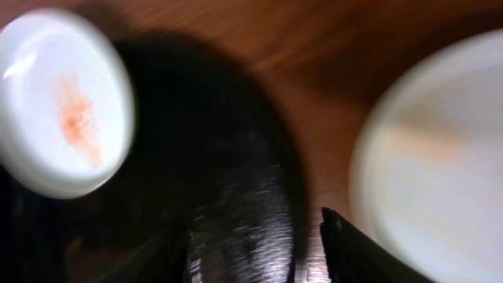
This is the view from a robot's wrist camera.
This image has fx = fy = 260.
left/right shift for the pale plate @ (67,108): left by 0.21m
the pale plate @ (67,108) offset from the jaw tips along pointing direction: 0.20m
